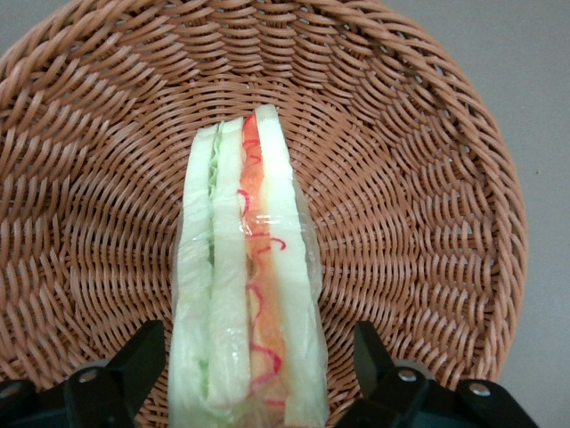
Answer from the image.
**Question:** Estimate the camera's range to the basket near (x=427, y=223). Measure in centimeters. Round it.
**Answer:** 21 cm

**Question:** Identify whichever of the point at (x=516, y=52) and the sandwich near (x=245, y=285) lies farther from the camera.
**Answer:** The point at (x=516, y=52)

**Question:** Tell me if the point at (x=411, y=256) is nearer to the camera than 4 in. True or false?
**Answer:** False

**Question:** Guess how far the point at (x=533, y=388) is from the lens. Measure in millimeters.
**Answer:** 251 mm

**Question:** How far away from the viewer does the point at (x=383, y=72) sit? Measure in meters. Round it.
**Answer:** 0.17 m

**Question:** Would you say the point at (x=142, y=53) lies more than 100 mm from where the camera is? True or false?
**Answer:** True

